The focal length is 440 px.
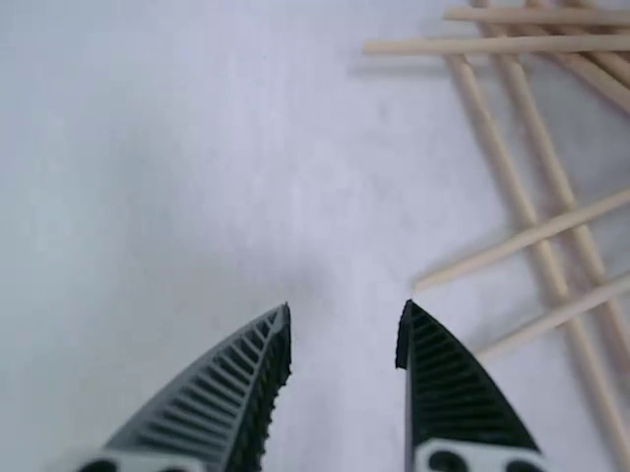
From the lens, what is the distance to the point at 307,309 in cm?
18.1

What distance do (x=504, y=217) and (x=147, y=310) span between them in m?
0.155

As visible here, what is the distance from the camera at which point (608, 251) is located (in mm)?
157

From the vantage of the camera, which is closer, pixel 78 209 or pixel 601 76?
pixel 601 76

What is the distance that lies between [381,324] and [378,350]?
0.033ft

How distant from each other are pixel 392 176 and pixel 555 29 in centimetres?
8.3

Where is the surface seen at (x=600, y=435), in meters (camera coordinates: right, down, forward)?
(0.096, 0.067, 0.149)

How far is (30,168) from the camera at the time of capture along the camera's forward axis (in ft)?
0.752

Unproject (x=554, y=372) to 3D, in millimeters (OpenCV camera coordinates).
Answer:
(83, 47, 155)

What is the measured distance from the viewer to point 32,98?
0.236 meters

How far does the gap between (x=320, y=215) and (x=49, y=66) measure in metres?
0.172

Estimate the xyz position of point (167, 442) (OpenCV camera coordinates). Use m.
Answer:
(-0.027, 0.037, 0.080)

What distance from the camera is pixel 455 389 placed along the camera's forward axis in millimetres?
94

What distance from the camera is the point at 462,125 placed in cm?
17.6

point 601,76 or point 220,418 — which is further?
point 601,76

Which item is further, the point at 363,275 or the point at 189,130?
the point at 189,130

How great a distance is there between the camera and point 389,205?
179 millimetres

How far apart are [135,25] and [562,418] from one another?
0.254m

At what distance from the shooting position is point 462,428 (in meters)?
0.083

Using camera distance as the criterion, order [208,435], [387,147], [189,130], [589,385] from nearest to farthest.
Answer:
[208,435]
[589,385]
[387,147]
[189,130]

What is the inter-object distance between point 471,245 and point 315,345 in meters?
0.072

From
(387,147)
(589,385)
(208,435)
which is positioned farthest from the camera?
(387,147)

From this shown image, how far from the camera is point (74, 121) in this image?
0.226 m
